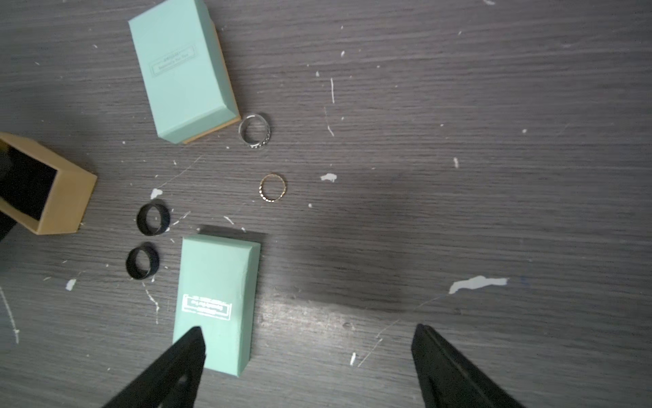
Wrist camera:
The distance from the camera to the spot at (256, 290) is 166 mm.
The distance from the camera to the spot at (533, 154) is 136 mm.
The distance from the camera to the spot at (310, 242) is 159 mm.
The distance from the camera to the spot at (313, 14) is 162 mm.
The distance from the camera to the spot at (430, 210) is 146 mm.
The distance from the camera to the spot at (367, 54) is 155 mm.
